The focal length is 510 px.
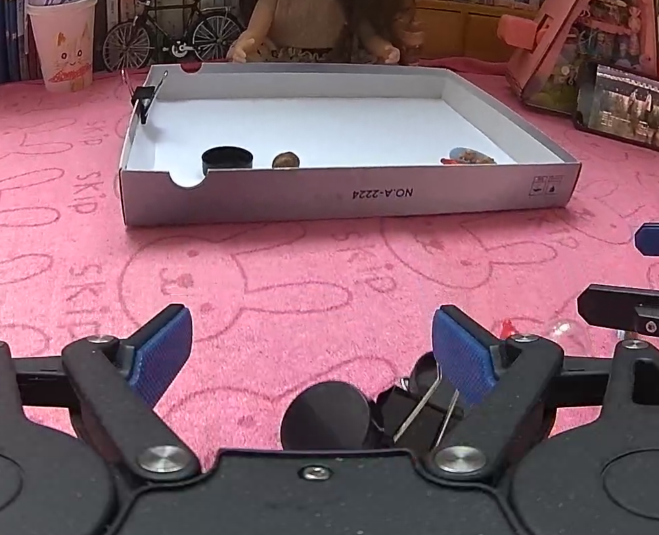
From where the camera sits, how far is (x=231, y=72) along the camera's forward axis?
44.3 cm

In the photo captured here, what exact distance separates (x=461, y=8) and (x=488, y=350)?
2.100 ft

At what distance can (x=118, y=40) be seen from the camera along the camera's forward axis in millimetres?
505

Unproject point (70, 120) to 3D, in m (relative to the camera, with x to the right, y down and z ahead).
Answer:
(-0.230, -0.123, 0.390)

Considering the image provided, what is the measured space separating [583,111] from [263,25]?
1.190ft

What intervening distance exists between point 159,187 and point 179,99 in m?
0.22

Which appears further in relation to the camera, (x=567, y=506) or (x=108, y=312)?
(x=108, y=312)

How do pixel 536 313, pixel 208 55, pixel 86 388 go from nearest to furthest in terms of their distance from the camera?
pixel 86 388 < pixel 536 313 < pixel 208 55

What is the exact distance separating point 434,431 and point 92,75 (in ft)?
1.65

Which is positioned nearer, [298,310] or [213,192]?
[298,310]

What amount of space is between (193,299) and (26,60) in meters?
0.44

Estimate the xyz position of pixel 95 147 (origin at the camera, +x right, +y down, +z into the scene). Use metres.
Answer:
(-0.180, -0.088, 0.350)

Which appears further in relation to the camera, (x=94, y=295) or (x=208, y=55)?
(x=208, y=55)

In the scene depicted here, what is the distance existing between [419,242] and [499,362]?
0.19 meters

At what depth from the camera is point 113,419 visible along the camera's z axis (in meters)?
0.07

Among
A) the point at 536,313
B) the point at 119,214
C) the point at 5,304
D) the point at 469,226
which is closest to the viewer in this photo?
the point at 5,304

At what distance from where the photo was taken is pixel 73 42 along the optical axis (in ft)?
1.39

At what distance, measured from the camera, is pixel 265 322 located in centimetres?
22.4

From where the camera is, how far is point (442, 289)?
0.835 feet

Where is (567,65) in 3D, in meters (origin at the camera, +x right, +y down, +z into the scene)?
(0.272, -0.218, 0.491)

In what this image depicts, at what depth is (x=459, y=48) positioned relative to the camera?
25.26 inches

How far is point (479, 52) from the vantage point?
2.126 feet

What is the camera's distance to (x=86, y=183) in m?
0.30
